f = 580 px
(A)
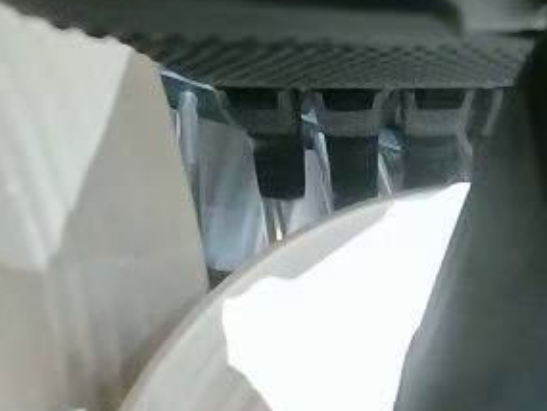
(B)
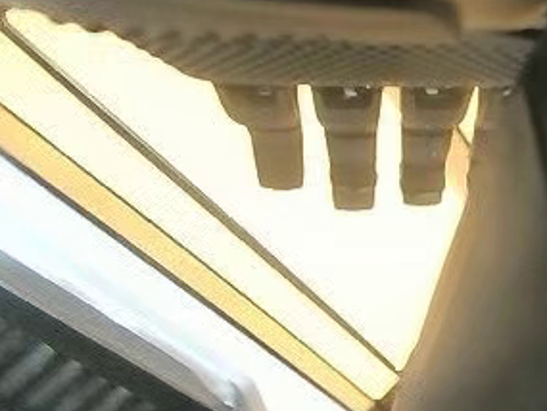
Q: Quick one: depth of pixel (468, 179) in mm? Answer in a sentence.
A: Pixel (468, 179) has a depth from the camera of 61 millimeters.
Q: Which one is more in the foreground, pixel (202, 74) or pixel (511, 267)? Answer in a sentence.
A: Weighing pixel (202, 74) against pixel (511, 267) for camera distance, the nearer is pixel (511, 267).
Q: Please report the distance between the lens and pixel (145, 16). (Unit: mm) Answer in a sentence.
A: Pixel (145, 16) is at a depth of 63 millimeters.
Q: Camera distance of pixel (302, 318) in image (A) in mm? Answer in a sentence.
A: Pixel (302, 318) in image (A) is at a depth of 166 millimeters.
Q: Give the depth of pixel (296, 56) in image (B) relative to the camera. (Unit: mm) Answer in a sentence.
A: The camera is separated from pixel (296, 56) in image (B) by 75 millimeters.
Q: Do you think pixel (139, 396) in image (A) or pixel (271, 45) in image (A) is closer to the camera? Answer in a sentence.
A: Measured from the camera, the closer of pixel (139, 396) in image (A) and pixel (271, 45) in image (A) is pixel (271, 45) in image (A).
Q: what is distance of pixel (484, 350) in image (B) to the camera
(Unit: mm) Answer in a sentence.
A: The camera's distance to pixel (484, 350) in image (B) comes out to 59 millimeters.
